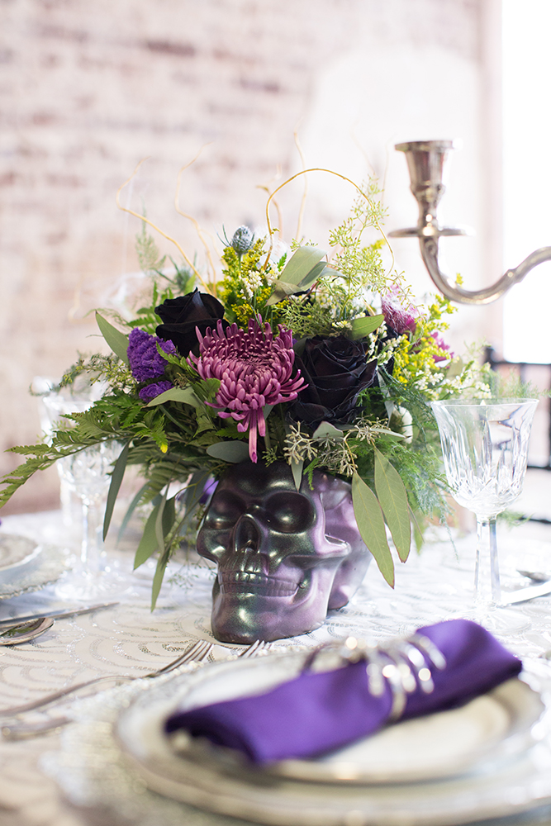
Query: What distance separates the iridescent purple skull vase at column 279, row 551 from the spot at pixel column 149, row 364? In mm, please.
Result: Close to 205 millimeters.
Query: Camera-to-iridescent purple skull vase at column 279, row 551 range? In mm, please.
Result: Roughly 975 millimeters from the viewpoint.
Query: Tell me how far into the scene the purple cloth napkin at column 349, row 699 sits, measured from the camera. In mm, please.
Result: 692 millimeters, roughly.
